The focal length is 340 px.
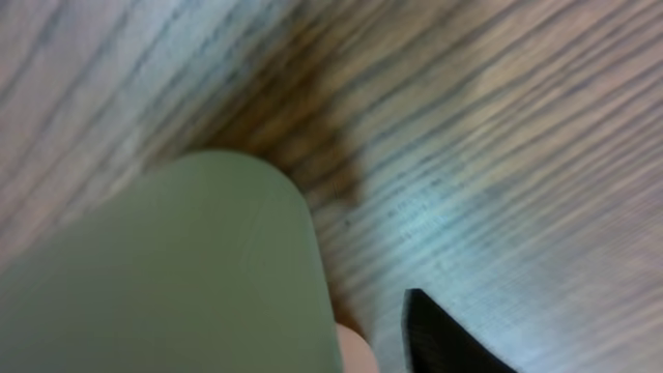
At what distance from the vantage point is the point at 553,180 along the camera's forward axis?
118mm

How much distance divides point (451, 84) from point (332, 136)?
0.129 ft

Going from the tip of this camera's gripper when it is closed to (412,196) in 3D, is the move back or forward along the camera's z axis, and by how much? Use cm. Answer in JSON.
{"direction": "forward", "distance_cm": 2.2}

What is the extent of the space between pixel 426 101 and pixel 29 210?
0.132 metres

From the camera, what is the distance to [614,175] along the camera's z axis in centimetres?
11.9

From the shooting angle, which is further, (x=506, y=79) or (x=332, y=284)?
(x=332, y=284)

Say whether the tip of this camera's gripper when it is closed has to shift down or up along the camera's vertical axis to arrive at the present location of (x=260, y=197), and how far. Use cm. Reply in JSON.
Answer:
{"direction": "up", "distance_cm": 3.2}

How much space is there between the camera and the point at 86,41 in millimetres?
89

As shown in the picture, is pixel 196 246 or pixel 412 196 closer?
pixel 196 246

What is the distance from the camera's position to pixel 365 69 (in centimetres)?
9.8

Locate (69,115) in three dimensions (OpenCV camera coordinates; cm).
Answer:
(-7.5, -2.0, 9.7)

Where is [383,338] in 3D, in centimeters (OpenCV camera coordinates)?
(2.4, 6.7, 14.6)

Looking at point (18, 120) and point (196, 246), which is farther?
point (18, 120)

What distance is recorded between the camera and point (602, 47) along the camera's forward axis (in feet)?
0.328

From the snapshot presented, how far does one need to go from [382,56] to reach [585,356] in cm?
17.7

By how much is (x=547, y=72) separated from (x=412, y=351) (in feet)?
0.301

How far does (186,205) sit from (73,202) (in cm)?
6.2

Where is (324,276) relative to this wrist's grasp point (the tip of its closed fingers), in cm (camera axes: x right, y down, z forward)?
(-0.1, -0.3, 2.1)

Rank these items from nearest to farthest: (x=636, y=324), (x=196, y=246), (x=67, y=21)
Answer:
(x=196, y=246), (x=67, y=21), (x=636, y=324)

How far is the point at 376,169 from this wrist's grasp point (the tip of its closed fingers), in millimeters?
46

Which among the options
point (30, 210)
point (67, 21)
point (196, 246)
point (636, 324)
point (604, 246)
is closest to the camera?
point (196, 246)

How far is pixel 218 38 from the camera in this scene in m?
0.091

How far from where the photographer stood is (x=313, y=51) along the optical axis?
0.310ft

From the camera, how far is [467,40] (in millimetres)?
96

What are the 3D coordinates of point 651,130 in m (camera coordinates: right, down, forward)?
(0.109, -0.019, 0.113)

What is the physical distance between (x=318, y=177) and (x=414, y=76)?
0.142ft

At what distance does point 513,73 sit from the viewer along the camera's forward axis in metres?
0.101
